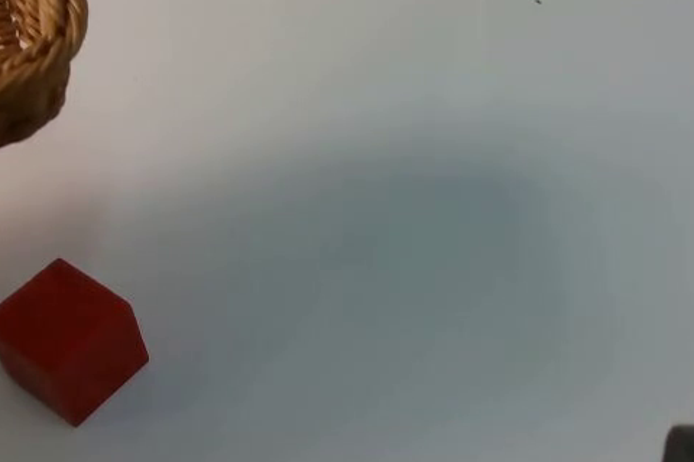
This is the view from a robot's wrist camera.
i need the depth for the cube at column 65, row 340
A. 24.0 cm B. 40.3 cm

B

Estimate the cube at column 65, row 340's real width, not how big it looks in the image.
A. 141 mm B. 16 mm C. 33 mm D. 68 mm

D

